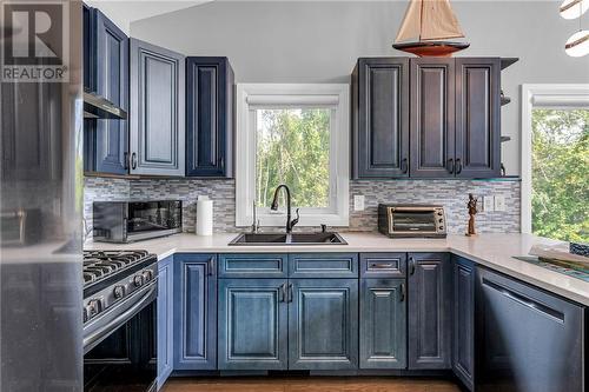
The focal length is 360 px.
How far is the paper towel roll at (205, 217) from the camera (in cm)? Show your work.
Endpoints: (205, 198), (204, 236)
True size ≈ 28.0 cm
Apparent size = sqrt((205 - 204)^2 + (236 - 198)^2) = 38 px
Distance from the camera = focal length * true size / apparent size = 360 * 28.0 / 38 = 265.3 cm
